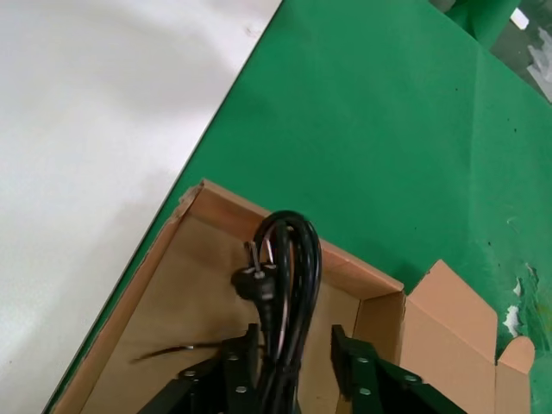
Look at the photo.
camera-nearest of the surface at x=296, y=194 and the surface at x=535, y=258	the surface at x=296, y=194
distance from camera to the surface at x=72, y=203	0.224 m
line length the surface at x=296, y=194 to the surface at x=116, y=287	0.164 m
the surface at x=197, y=17 depth value	0.317 m
the surface at x=414, y=45 distance to camera	0.468 m
